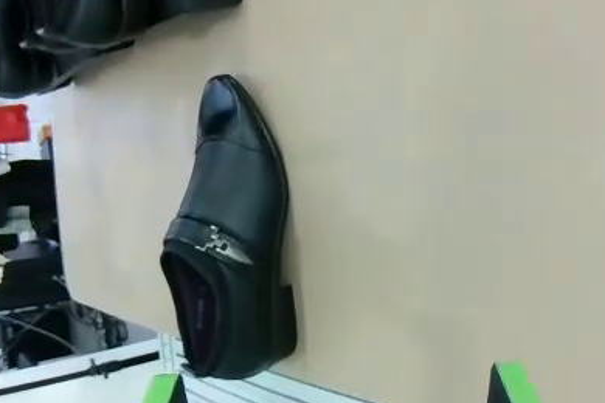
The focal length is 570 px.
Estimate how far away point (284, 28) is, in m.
0.479
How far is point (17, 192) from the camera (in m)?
1.752
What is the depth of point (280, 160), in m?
0.493
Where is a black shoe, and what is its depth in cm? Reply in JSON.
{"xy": [221, 262], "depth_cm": 45.4}
